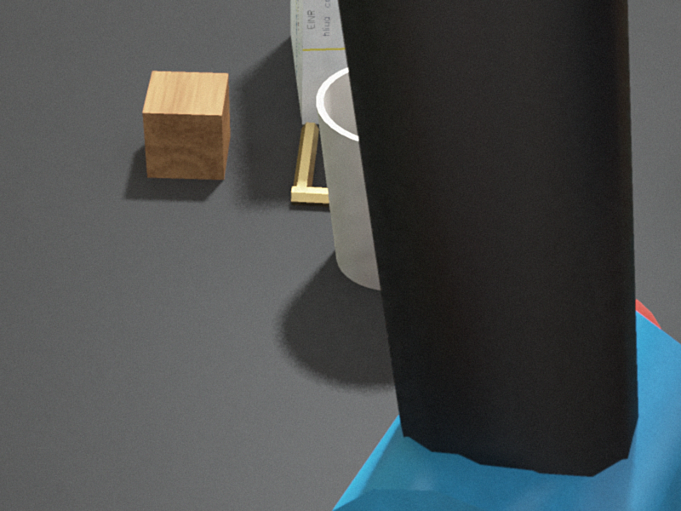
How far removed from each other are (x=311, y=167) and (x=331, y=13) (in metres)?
0.08

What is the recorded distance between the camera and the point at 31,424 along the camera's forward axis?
59.4 cm

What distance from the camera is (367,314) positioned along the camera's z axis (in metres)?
0.65

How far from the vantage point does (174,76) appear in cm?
73.5

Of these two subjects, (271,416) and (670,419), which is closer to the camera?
(670,419)

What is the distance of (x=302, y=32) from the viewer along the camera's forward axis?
0.74 meters

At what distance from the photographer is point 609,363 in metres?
0.34

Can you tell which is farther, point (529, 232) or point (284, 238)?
point (284, 238)

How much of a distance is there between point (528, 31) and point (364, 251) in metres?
0.37

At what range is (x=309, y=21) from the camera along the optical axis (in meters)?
0.73

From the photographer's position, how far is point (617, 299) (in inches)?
13.32

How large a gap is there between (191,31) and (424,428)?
532 mm

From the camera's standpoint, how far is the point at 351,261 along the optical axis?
66.3 centimetres

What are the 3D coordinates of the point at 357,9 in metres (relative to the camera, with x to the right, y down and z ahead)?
(0.003, -0.052, 0.300)

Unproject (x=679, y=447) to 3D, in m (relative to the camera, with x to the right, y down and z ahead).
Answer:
(0.092, 0.052, 0.387)

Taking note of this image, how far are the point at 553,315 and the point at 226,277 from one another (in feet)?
1.18

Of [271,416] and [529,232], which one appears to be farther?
[271,416]

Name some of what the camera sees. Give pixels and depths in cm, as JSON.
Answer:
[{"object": "hex key", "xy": [306, 171], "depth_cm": 72.5}]
